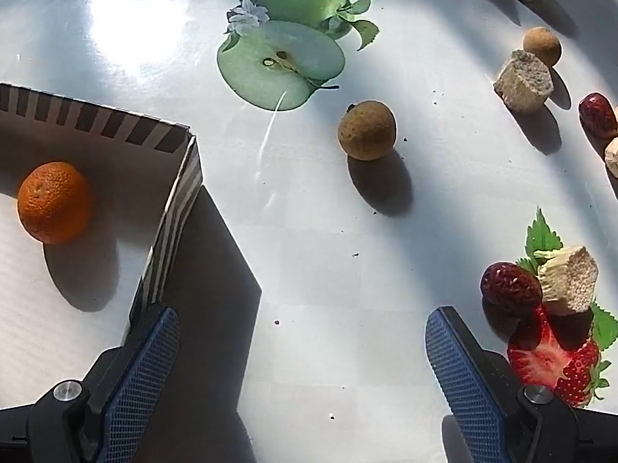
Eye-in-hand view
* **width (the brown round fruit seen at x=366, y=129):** 2.3 cm
